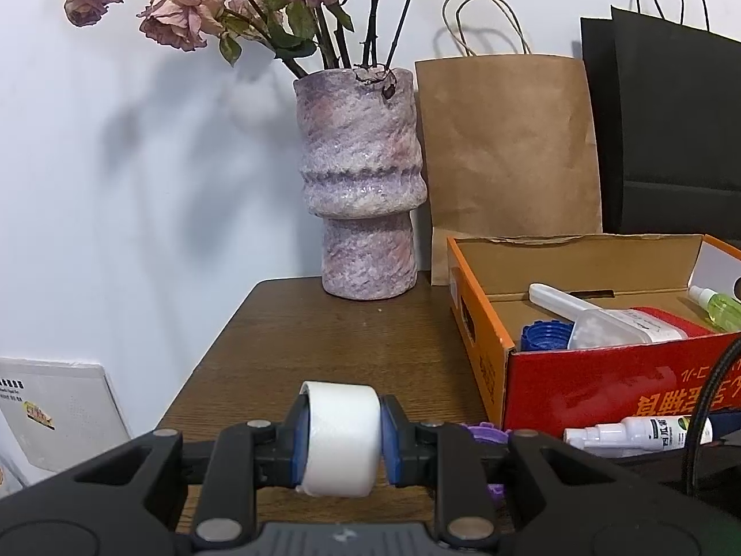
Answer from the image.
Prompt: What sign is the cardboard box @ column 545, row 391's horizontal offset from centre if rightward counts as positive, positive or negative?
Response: positive

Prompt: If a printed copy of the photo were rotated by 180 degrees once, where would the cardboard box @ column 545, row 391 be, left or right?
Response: left

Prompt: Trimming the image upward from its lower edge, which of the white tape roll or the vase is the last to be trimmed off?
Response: the vase

